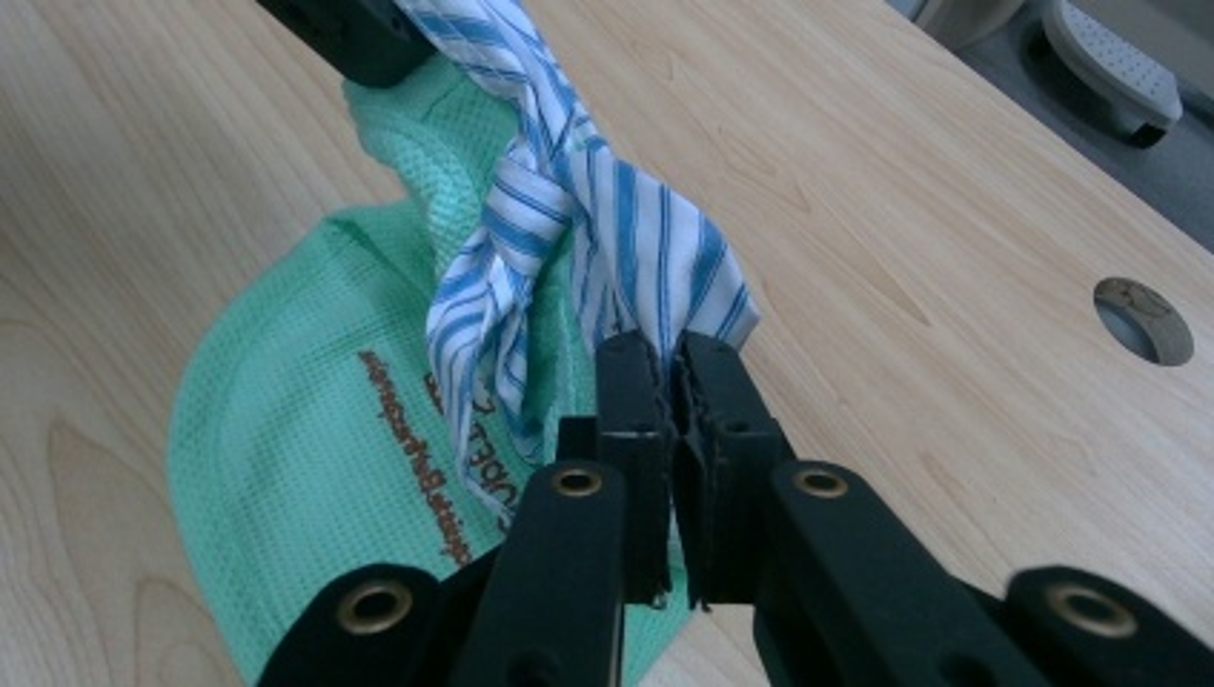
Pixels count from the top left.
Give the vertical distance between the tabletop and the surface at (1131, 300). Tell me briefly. Its height is 0.0 cm.
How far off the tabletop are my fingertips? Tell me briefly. I'd estimate 9.8 cm.
